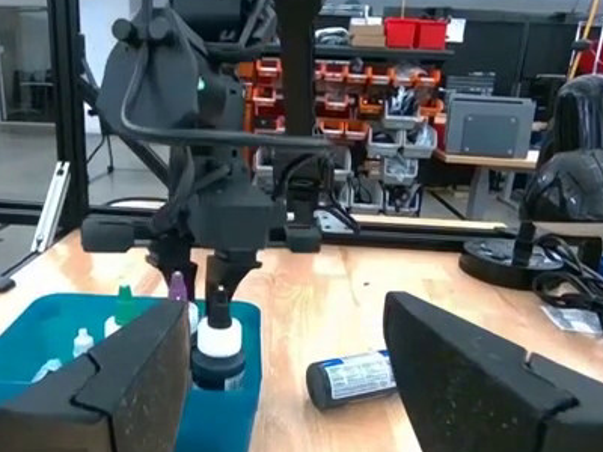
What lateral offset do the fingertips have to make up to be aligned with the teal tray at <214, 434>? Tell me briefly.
Roughly 1.1 inches left.
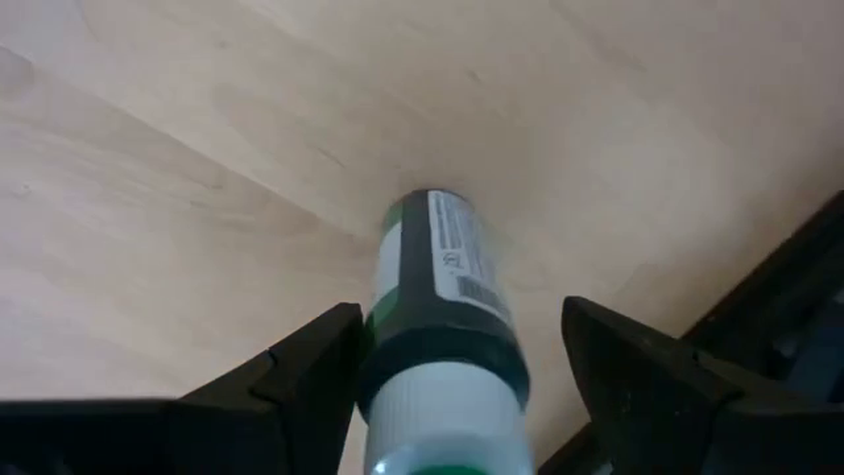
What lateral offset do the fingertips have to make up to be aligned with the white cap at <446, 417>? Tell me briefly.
Roughly 0.3 inches left.
